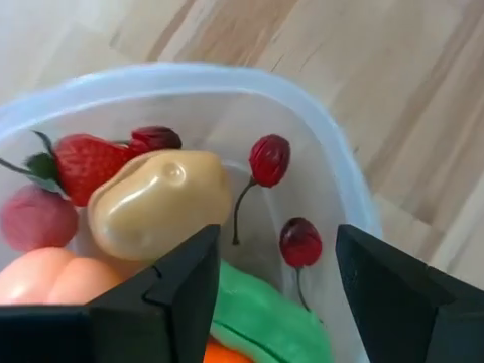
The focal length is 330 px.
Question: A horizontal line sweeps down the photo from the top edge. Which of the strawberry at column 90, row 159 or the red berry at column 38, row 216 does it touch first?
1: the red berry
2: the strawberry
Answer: 2

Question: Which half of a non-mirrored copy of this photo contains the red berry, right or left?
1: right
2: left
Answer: 2

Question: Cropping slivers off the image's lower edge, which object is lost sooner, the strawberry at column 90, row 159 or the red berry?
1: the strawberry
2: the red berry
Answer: 2

